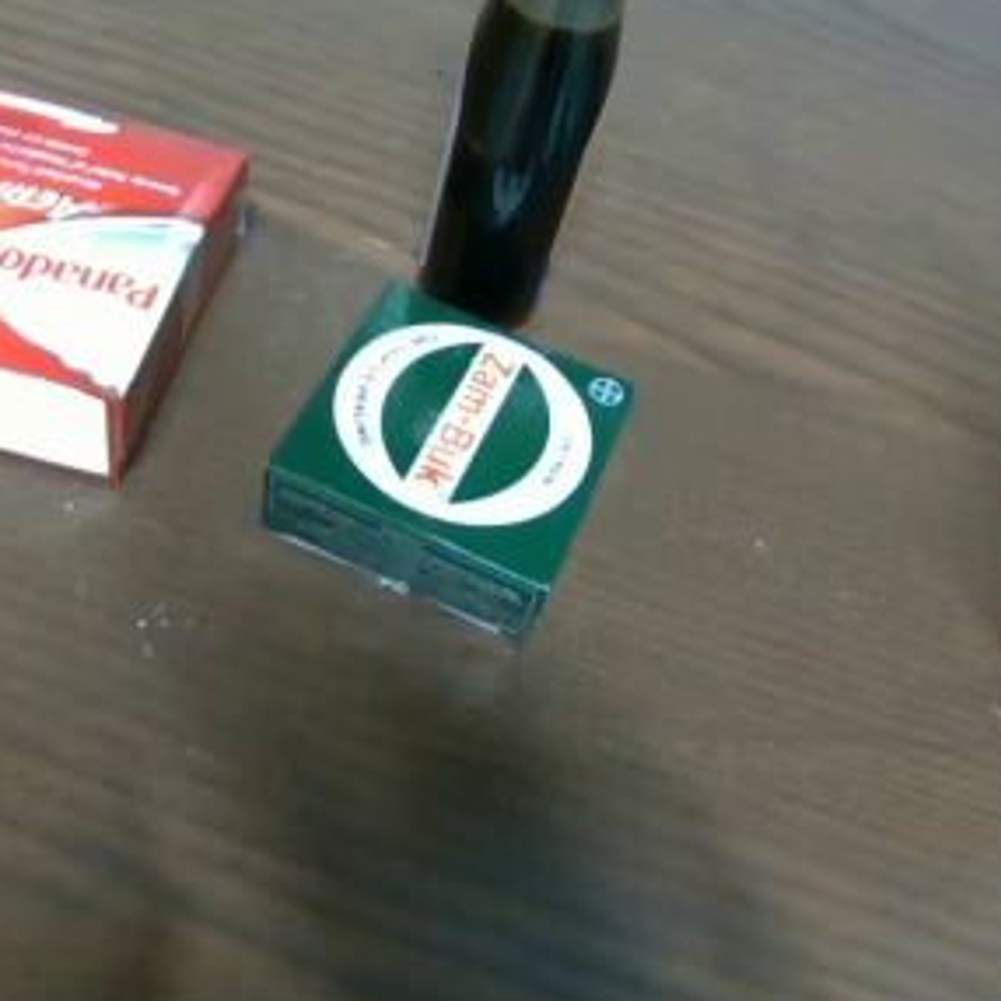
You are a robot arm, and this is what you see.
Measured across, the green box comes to 2.4 inches.
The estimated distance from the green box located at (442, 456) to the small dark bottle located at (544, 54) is 3.4 inches.
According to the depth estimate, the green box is 9.3 inches from the camera.
